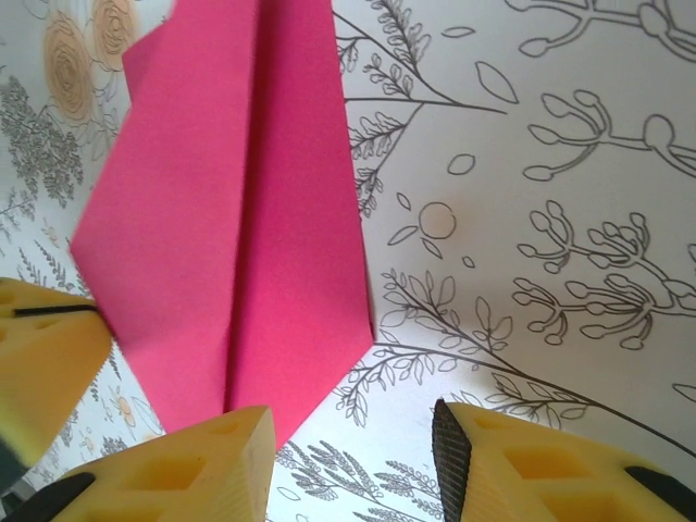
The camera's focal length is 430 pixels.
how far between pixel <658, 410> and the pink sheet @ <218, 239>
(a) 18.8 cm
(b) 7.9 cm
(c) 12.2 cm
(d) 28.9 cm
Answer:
c
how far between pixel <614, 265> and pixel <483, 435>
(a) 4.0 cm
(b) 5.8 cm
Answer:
a
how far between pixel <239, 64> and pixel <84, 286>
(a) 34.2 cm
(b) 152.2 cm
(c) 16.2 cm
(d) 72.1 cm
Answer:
c
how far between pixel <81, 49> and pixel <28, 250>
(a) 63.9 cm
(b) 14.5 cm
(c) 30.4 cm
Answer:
b
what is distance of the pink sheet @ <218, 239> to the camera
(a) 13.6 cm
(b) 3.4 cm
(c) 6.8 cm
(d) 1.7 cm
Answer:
a
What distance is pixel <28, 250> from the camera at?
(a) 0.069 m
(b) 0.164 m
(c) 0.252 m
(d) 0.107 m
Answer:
c
